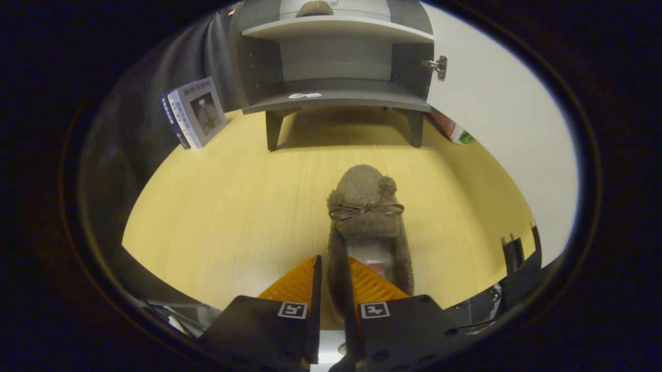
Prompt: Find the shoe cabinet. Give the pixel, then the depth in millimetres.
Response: (336, 95), 253 millimeters

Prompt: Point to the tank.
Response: I can't find the tank in this picture.

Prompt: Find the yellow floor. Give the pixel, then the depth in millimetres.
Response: (217, 206), 251 millimeters

